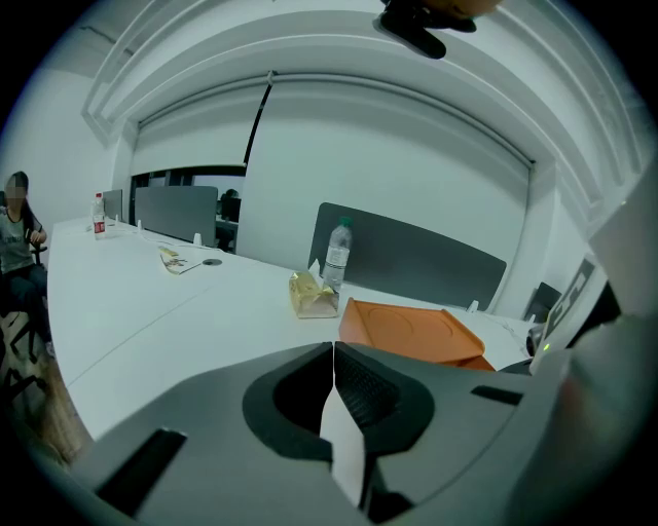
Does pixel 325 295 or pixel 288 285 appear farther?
pixel 288 285

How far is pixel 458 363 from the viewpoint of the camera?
191 millimetres

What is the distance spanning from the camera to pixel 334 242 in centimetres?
44.4

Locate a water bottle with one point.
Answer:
(337, 255)

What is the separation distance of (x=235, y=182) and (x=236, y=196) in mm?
114

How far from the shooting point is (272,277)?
0.492 metres

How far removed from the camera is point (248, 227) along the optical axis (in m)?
0.832

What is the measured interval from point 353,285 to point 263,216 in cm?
62.1

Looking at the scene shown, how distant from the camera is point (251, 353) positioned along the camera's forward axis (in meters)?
0.214

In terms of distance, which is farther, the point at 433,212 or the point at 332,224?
the point at 433,212

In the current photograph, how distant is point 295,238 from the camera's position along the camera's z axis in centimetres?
81.9

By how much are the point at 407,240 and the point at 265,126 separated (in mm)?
958

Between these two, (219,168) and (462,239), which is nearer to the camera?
(462,239)

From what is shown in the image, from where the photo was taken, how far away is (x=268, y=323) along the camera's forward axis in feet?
0.961

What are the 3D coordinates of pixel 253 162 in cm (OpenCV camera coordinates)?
(-43.8, -57.7, 73.3)

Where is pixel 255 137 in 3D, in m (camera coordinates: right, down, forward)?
(-0.433, -0.734, 0.692)

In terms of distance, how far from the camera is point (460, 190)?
2.140ft

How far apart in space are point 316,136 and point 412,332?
921mm
